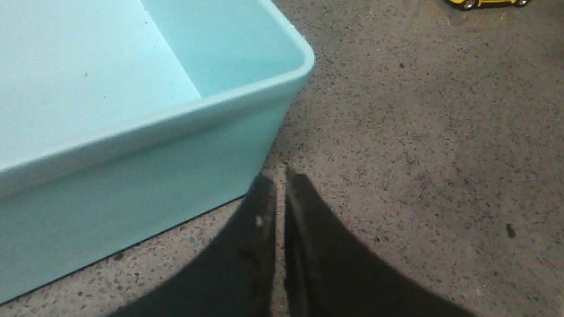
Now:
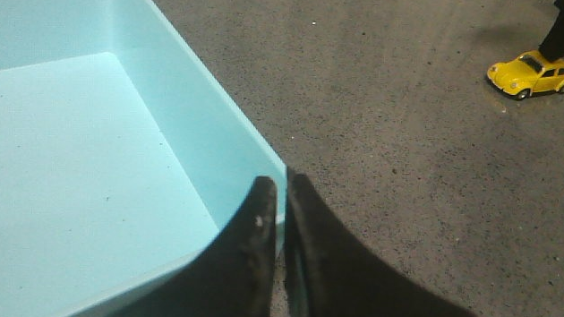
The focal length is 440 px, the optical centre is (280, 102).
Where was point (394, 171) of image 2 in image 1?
[401, 65]
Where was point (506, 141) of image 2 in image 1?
[521, 41]
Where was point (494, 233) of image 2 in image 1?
[504, 130]
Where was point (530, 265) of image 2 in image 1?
[540, 162]
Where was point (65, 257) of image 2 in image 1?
[39, 131]
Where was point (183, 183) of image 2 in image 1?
[172, 63]
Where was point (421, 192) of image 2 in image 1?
[429, 87]
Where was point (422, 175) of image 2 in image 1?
[431, 71]
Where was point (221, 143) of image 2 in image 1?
[214, 8]
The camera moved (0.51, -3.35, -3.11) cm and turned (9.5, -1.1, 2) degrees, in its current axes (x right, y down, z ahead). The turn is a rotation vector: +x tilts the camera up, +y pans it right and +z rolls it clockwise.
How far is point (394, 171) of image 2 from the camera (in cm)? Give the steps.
Match in image 1: (401, 65)
Lens distortion: small
Without the rotation = (401, 65) rotated by (-9.5, 1.1, -2) degrees = (410, 134)
Parallax in y = 134 - 171 = -37 px
Pixels from centre = 134 - 102 = 32 px
Depth = (focal length * move down - pixels from centre * move ahead) / parallax = (440 * (-3.35) - 32 * (-3.11)) / (-37) = (-1474 - (-99.52)) / (-37) = -1374.48 / (-37) = 37.1 cm
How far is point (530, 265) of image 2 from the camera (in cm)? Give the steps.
Match in image 1: (540, 162)
Lens distortion: small
Without the rotation = (540, 162) rotated by (-9.5, 1.1, -2) degrees = (565, 230)
Parallax in x = 565 - 530 = 35 px
Pixels from centre = 565 - 280 = 285 px
Depth = (focal length * move right - pixels from centre * move ahead) / parallax = (440 * 0.51 - 285 * (-3.11)) / 35 = (224.4 - (-886.35)) / 35 = 1110.75 / 35 = 31.7 cm
